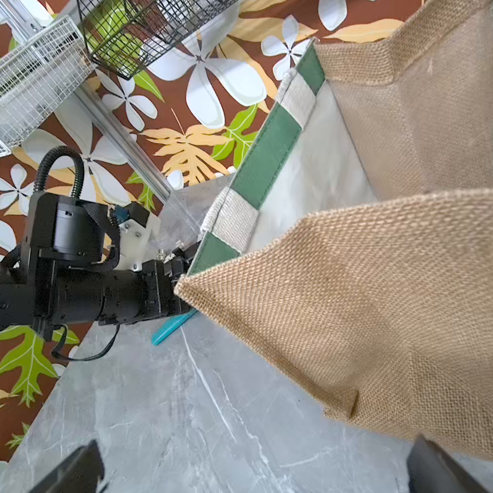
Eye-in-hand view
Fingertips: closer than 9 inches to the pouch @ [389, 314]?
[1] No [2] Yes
2
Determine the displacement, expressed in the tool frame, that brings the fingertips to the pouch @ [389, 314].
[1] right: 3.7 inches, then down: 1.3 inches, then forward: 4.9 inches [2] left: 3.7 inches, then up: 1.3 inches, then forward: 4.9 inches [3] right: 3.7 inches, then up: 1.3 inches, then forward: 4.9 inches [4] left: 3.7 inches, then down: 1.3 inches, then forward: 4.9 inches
1
